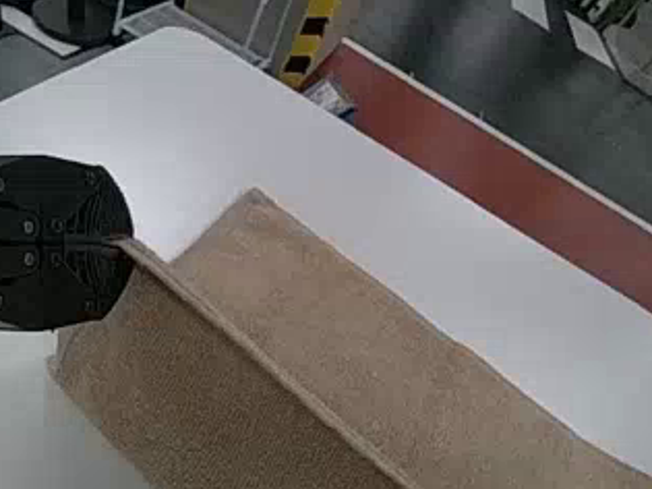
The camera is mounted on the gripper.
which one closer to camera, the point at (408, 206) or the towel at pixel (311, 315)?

the towel at pixel (311, 315)

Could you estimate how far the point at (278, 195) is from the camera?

38.5 cm

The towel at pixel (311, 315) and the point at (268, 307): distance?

3.2 cm

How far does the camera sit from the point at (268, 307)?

30.4 cm

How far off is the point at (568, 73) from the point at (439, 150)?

320.5 cm

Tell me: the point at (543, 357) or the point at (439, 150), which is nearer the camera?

the point at (543, 357)

